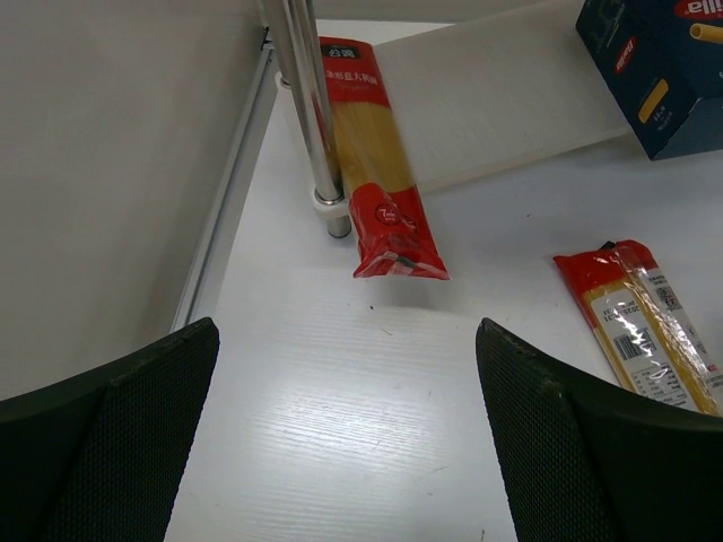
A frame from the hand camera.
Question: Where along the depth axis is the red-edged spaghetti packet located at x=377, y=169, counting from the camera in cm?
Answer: About 37 cm from the camera.

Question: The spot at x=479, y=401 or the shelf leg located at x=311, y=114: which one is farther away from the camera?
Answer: The spot at x=479, y=401 lies farther out.

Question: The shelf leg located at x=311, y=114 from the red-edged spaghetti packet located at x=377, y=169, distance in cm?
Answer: Roughly 8 cm in a straight line.

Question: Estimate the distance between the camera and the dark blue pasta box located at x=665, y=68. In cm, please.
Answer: About 37 cm.

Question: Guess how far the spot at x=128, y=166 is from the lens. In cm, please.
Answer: 40 cm, roughly.

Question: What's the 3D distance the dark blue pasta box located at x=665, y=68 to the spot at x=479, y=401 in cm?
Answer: Somewhere around 33 cm.

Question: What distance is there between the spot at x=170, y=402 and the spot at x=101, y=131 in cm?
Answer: My estimate is 33 cm.

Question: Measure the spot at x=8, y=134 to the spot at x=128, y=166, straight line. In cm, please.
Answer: About 12 cm apart.

